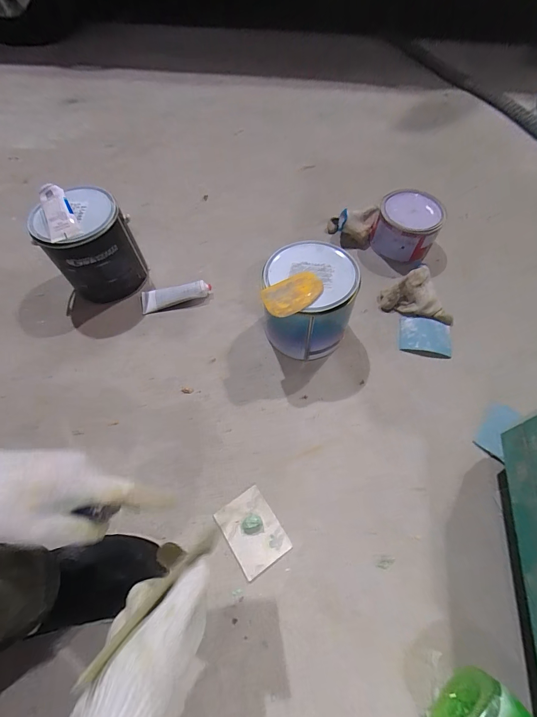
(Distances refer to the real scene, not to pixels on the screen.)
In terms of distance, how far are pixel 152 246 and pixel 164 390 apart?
1.163 ft

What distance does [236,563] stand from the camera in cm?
45.7

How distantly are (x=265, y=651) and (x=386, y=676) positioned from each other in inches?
5.80

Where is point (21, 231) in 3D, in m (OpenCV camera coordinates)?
(-0.597, -0.306, 0.791)

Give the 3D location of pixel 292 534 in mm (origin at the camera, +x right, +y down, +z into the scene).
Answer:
(34, 254, 471)

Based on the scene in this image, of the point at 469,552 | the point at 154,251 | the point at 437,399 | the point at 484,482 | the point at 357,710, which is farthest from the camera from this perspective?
the point at 154,251

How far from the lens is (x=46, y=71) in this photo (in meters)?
1.175

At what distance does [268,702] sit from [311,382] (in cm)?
42.4

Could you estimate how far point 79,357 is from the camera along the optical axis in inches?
24.55

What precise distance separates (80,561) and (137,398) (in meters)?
0.247

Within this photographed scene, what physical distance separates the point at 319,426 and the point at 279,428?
0.066m

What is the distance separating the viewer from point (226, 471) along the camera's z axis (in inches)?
20.41

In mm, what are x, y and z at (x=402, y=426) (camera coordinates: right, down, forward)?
(226, 114, 550)

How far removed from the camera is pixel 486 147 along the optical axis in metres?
0.944

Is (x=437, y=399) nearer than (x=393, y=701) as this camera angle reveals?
No

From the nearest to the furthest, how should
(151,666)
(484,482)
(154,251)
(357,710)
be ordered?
(151,666) < (357,710) < (484,482) < (154,251)

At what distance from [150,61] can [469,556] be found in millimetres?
1535

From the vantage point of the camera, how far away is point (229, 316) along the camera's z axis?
0.667 meters

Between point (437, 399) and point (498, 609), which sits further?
point (437, 399)

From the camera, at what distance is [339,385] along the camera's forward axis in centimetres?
58.5

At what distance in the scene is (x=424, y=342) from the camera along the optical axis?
0.624 metres

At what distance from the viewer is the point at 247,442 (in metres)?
0.539
